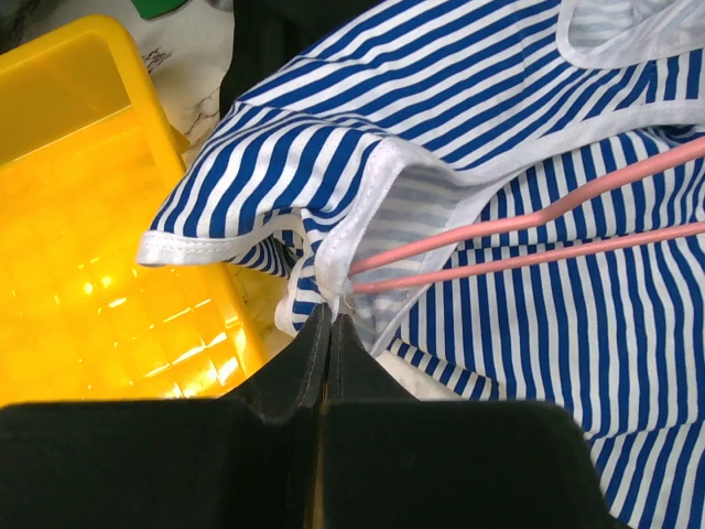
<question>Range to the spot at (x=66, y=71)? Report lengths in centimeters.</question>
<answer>24.4 centimeters</answer>
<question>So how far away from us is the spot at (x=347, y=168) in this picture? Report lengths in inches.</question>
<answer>6.2 inches</answer>
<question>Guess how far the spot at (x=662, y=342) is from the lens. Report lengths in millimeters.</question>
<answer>217 millimeters</answer>
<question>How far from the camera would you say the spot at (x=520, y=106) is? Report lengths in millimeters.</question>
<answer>222 millimeters</answer>
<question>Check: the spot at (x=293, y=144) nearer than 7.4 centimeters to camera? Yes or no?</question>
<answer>no</answer>
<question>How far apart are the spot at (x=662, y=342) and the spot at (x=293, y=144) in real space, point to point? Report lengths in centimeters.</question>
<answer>20.5 centimeters</answer>
